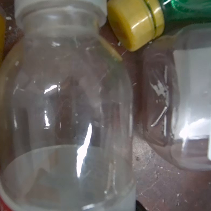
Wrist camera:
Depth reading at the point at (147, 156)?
Approximately 5.3 inches.

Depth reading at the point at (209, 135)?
Approximately 3.7 inches.

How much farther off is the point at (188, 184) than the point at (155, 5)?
Approximately 1.9 inches.

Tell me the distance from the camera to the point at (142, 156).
Approximately 5.3 inches.

